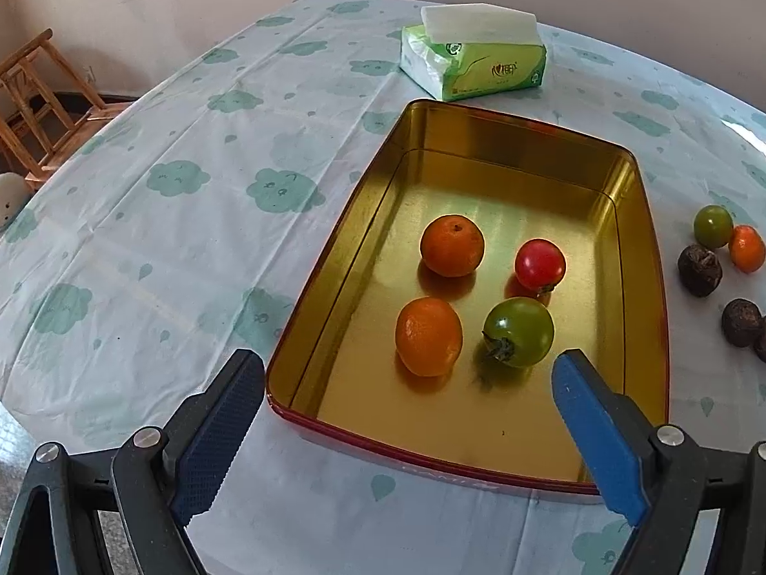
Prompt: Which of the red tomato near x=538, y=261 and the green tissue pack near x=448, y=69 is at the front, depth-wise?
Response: the red tomato

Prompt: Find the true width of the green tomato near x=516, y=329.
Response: 3.6 centimeters

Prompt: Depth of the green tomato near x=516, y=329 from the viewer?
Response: 18.6 centimeters

